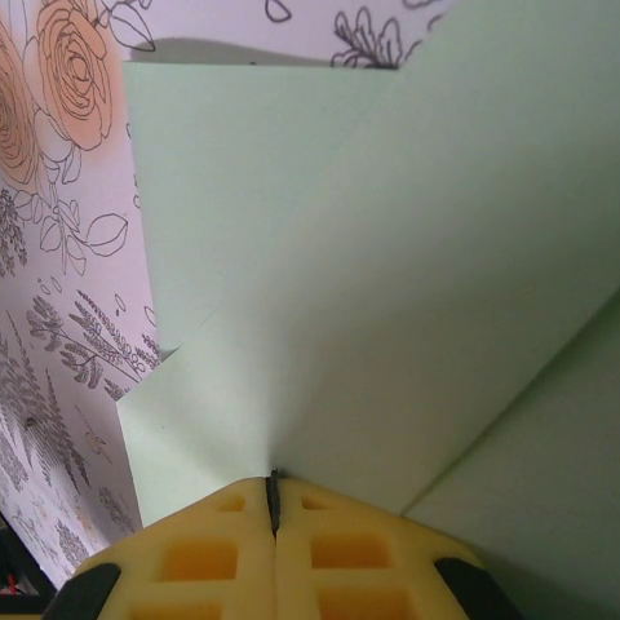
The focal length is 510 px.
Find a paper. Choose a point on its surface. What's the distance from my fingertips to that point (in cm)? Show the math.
Where the fingertips would meet: at (277, 501), depth ≈ 9.3 cm
Paper: at (506, 184), depth ≈ 4.7 cm
Forward = object depth - fingertip depth = 4.7 - 9.3 = -4.6 cm
Right of the fingertips ≈ 2.1 cm
Down from the fingertips ≈ -4.7 cm
Total distance = sqrt(forward^2 + right^2 + down^2) = sqrt((-4.6)^2 + 2.1^2 + (-4.7)^2) = 6.9 cm
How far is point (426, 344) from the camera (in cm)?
6.1
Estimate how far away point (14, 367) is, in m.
0.203
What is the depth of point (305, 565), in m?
0.062
